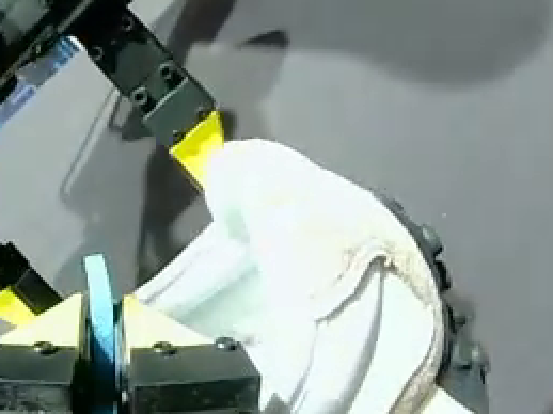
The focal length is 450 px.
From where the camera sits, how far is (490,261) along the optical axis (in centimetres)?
17.5

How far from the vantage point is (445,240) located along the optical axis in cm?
19.4

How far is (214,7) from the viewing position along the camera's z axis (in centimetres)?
50.8

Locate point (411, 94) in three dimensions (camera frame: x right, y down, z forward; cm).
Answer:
(8.2, -6.1, 25.5)

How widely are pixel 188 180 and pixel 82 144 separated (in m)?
0.216

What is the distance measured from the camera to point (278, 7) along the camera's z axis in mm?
414

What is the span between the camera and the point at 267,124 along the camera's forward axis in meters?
0.311

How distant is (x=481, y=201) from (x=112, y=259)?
24.3 centimetres

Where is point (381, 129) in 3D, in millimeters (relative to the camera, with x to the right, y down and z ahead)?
(61, -41, 253)

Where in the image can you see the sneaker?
(332,287)

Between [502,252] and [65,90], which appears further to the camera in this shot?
[65,90]

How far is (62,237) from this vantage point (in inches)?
14.24

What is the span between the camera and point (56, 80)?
2.360 ft

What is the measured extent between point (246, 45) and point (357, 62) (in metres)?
0.143

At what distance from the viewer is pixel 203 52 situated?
0.442 m

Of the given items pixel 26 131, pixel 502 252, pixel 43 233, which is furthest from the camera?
pixel 26 131

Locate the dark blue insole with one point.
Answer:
[97, 291]

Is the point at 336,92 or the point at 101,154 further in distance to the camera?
the point at 101,154

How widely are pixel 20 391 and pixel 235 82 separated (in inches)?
13.15
